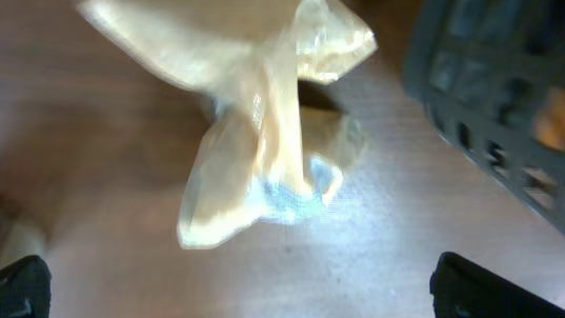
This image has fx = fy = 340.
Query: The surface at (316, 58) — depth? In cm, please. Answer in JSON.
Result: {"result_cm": 17.2}
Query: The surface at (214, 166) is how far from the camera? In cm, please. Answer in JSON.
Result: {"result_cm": 18.8}
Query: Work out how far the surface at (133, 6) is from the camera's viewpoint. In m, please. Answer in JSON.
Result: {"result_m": 0.134}
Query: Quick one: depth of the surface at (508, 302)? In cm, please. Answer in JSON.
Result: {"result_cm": 7.3}
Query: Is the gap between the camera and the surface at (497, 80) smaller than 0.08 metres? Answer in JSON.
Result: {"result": false}
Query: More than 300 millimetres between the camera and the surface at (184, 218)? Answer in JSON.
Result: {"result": false}
